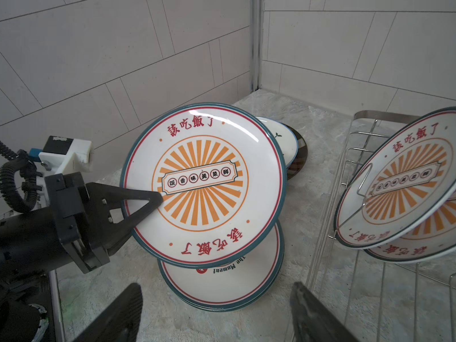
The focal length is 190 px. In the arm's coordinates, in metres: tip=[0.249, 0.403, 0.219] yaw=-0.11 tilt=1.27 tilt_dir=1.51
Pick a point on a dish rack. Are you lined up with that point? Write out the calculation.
Dish rack: at (390, 302)
Where the gripper would land, going straight down: below the image
Gap right in the image ≈ 0.203 m
Gap up in the image ≈ 0.044 m
Image right, in the arm's axes = (cos(yaw), sin(yaw)) = (cos(-0.11), sin(-0.11)) = (0.994, -0.110)
Image up, in the arm's axes = (-sin(yaw), cos(yaw)) = (0.110, 0.994)
Move = gap right × image right + gap up × image up = 0.203 × (0.994, -0.110) + 0.044 × (0.110, 0.994) = (0.207, 0.021) m
Target = tip + move = (0.249, 0.403) + (0.207, 0.021) = (0.456, 0.424) m
Distance to move = √(0.207² + 0.021²) = 0.208 m
Lined up (within 0.02 m)? 0.208 ≥ 0.02, so no
